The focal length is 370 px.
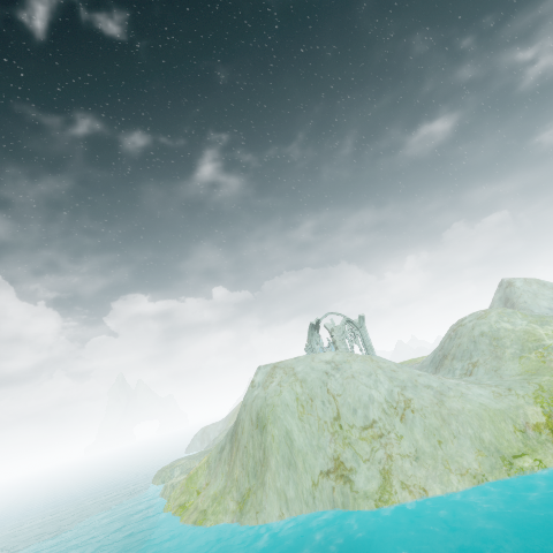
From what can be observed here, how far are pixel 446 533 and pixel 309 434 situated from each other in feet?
27.4

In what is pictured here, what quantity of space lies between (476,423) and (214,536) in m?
16.5

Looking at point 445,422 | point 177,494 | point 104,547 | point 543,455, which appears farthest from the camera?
point 104,547

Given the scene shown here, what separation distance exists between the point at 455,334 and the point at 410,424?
11749 millimetres

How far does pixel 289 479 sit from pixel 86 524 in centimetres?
4067

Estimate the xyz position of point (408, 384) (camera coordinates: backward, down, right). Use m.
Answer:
(-22.78, 6.76, 7.95)

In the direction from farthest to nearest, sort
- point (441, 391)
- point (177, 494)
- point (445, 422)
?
point (177, 494), point (441, 391), point (445, 422)

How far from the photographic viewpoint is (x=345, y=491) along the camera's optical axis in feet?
63.4

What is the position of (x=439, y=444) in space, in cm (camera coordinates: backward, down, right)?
(-1966, 900, 851)

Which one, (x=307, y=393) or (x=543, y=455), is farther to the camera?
(x=307, y=393)

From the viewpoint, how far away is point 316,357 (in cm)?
2676

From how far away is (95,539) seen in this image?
119ft

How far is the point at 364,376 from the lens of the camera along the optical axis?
23.8 metres

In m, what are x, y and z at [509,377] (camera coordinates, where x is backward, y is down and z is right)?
(-23.36, 6.39, 14.21)

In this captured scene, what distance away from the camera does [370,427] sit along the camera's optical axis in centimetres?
2157

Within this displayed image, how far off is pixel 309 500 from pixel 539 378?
14.8m

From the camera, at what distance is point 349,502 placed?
18.9 metres

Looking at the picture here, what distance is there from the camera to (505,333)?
26.6 meters

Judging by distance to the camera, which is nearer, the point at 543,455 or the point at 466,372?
the point at 543,455

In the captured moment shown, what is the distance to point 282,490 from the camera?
20.8 m

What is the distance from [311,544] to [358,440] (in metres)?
5.90

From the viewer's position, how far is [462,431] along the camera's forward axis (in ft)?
64.6

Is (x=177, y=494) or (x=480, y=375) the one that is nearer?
(x=480, y=375)
